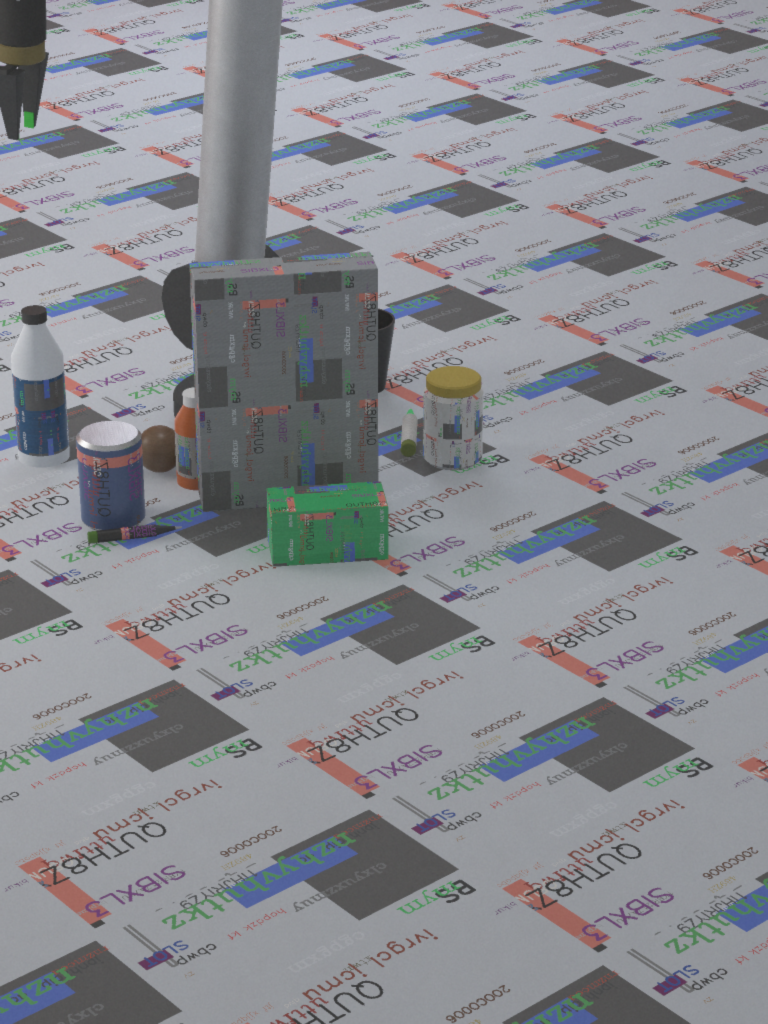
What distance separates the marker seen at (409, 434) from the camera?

About 3.02 m.

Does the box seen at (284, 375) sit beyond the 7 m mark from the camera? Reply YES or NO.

NO.

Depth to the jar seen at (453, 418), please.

About 2.94 m.

